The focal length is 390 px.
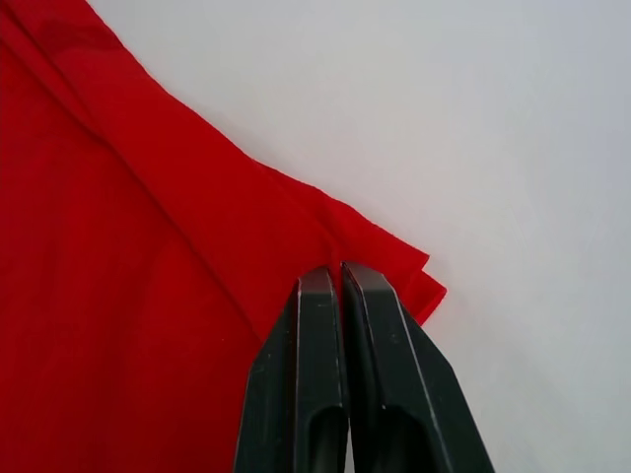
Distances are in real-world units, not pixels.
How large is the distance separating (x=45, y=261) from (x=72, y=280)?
0.015m

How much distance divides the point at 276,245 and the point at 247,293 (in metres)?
0.016

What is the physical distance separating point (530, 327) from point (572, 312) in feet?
0.039

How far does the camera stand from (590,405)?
91mm

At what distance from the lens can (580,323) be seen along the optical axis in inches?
3.93

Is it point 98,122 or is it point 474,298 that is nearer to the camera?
point 474,298

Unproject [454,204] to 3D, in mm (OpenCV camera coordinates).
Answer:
(44, -9, 122)

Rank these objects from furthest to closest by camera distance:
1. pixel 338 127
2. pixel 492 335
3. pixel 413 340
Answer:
pixel 338 127 → pixel 492 335 → pixel 413 340

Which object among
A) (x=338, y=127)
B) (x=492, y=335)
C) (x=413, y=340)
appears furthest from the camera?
(x=338, y=127)

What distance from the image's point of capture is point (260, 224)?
119 millimetres

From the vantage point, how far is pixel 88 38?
0.601ft

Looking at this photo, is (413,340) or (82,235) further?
(82,235)

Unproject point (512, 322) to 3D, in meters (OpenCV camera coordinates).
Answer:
(0.053, 0.024, 0.102)

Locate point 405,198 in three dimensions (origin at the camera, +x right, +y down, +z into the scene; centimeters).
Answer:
(2.9, -1.1, 12.5)

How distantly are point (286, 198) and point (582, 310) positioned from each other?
0.088m

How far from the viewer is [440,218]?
0.393 ft

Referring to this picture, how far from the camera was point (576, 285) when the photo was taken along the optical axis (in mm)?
104

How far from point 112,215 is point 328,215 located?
80mm

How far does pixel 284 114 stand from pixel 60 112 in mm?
102

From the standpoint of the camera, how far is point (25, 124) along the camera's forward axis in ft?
0.552

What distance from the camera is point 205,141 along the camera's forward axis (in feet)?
0.467

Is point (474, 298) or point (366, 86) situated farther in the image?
point (366, 86)

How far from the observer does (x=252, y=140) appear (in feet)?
0.494
